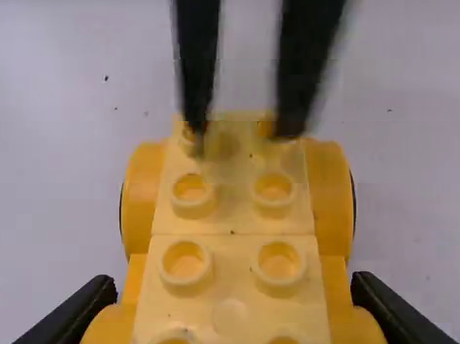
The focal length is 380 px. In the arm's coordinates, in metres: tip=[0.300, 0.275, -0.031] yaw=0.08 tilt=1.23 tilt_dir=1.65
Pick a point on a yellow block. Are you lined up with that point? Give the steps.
Yellow block: at (232, 307)
Where the gripper would land if it went straight down: (237, 295)
Gap right in the image ≈ -0.001 m
Gap up in the image ≈ -0.015 m
Image right, in the arm's axes = (cos(yaw), sin(yaw)) = (cos(0.08), sin(0.08)) = (0.997, 0.080)
Image up, in the arm's axes = (-sin(yaw), cos(yaw)) = (-0.080, 0.997)
Move = gap right × image right + gap up × image up = -0.001 × (0.997, 0.080) + (-0.015) × (-0.080, 0.997) = (0.000, -0.015) m
New position = tip + move = (0.300, 0.275) + (0.000, -0.015) = (0.300, 0.260) m
Distance to move = √(0.000² + (-0.015)²) = 0.015 m
Lined up (within 0.02 m)? 0.015 < 0.02, so yes
